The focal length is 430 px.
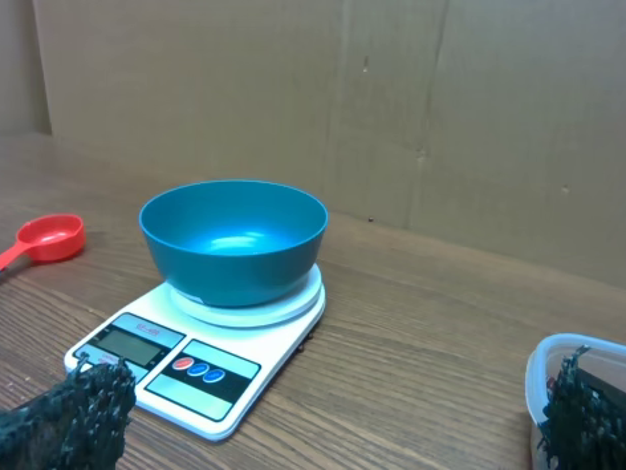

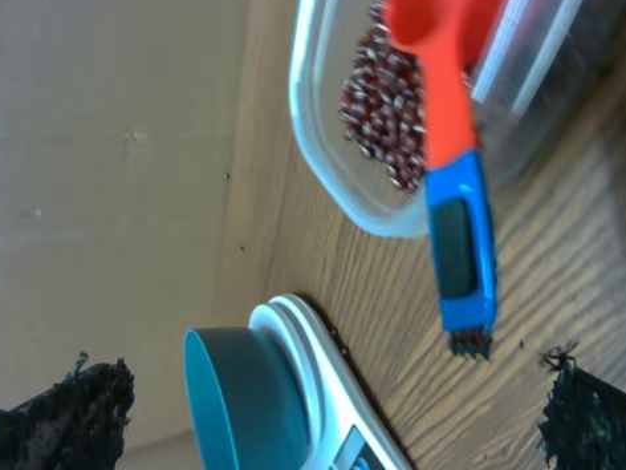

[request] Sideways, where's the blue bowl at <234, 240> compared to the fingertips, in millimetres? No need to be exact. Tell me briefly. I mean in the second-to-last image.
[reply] Best guess: 120 millimeters to the left.
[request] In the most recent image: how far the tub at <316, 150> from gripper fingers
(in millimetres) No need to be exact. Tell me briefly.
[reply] roughly 132 millimeters
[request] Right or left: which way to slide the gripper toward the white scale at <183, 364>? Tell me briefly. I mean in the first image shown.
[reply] Going by the photo, left.
